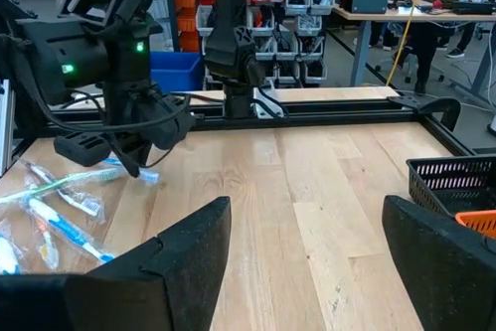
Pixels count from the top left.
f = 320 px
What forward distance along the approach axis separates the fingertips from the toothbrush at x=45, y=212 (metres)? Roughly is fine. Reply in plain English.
The toothbrush at x=45, y=212 lies ahead of the gripper tips, along the gripper axis, by 0.25 metres.
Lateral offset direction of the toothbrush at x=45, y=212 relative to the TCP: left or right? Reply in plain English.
Compared with the jaws, the toothbrush at x=45, y=212 is off to the left.
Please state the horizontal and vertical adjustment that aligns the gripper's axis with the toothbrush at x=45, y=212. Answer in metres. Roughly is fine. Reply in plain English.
To line the gripper up with the toothbrush at x=45, y=212 in its own frame, it should move 0.30 metres to the left and 0.15 metres down.
